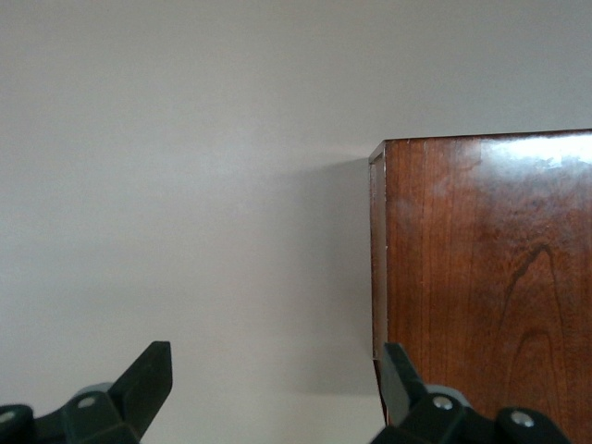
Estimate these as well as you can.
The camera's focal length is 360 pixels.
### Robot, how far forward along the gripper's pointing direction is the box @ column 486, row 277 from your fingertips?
20.9 centimeters.

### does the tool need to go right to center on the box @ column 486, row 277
Yes.

